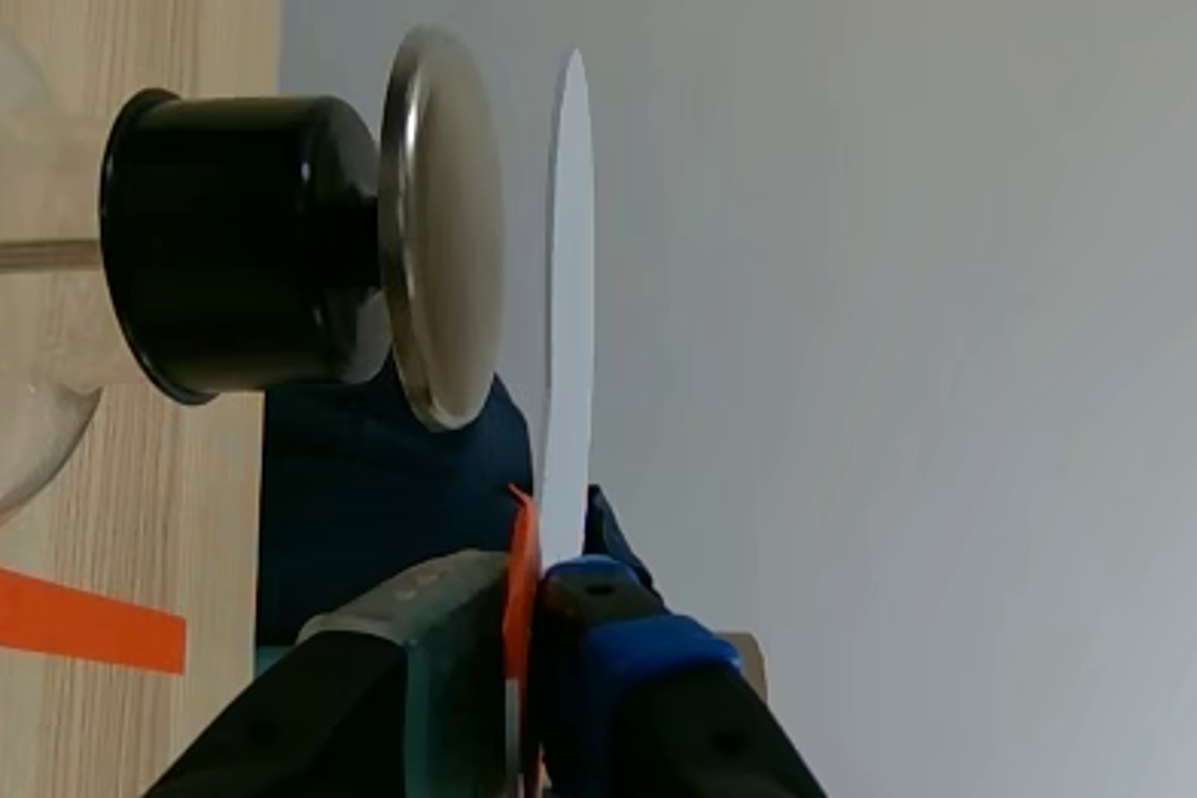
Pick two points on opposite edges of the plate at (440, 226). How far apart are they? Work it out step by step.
Real span ~ 4.6 cm
Edge pixels: (440, 28), (440, 427)
Apparent span = 427 - 28 = 399 px
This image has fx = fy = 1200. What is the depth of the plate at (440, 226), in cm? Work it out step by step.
Depth = focal length * real span / apparent span = 1200 * 4.6 / 399 = 13.8 cm
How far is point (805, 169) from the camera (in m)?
0.920
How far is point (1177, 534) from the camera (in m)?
1.065
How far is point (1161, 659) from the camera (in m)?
1.139
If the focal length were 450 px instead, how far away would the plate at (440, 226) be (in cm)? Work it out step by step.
Depth = focal length * real span / apparent span = 450 * 4.6 / 399 = 5.2 cm
